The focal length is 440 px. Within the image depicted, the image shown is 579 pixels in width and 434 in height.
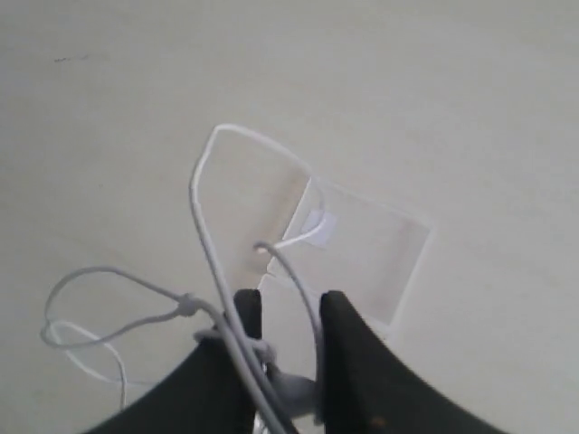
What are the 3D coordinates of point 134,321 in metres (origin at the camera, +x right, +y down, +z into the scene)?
(-0.130, 0.103, 0.378)

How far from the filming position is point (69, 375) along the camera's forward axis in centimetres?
37.4

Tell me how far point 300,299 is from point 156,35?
0.431m

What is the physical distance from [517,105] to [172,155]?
0.317 meters

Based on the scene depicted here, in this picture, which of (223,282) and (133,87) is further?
(133,87)

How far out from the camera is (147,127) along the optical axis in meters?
0.436

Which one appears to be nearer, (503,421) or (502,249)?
(503,421)

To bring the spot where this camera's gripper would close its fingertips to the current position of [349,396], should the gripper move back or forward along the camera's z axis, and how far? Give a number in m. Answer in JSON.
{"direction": "back", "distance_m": 0.048}

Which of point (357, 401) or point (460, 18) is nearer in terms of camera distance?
point (357, 401)

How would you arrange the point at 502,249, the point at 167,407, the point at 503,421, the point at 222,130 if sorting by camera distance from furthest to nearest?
the point at 222,130, the point at 502,249, the point at 503,421, the point at 167,407

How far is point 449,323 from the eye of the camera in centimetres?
35.2

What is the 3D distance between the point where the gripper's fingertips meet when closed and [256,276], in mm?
262

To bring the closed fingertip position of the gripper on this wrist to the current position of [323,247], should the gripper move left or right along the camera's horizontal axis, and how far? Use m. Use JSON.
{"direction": "right", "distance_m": 0.031}

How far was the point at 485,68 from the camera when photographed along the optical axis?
1.360 ft

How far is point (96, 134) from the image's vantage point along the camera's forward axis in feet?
1.444

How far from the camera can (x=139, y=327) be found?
379mm

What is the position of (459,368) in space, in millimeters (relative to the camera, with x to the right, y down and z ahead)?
(130, 128, 342)

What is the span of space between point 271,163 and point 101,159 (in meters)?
0.165

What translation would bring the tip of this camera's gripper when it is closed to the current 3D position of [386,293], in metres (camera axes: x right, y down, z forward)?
(0.080, 0.044, 0.242)

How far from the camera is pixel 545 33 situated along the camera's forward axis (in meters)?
0.419

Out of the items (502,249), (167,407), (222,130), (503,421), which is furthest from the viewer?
(222,130)

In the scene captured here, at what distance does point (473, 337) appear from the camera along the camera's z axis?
1.138ft

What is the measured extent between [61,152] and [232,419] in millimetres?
436

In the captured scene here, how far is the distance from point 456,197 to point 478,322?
0.102 meters

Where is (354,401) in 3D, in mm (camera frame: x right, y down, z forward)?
(10, 31, 69)

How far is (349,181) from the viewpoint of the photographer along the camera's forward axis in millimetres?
396

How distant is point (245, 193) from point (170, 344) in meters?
0.142
